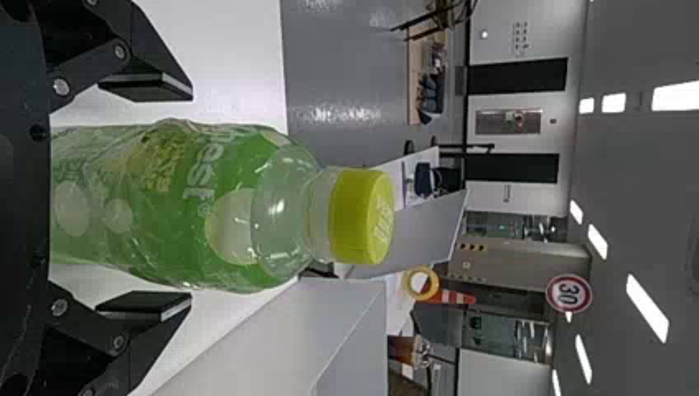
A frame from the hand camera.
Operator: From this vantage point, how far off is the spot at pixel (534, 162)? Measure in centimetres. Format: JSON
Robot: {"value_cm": 973.2}
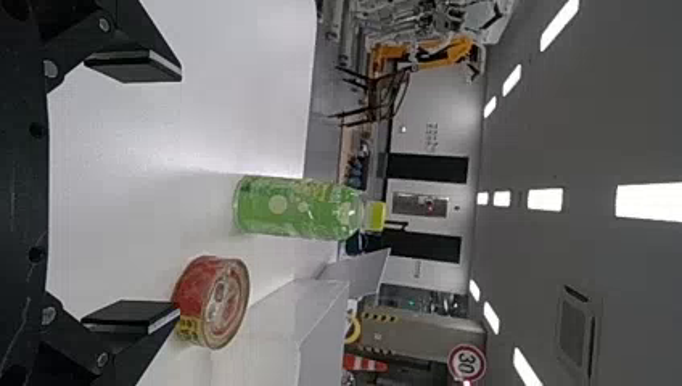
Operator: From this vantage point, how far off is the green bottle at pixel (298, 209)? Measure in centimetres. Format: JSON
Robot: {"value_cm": 34.2}
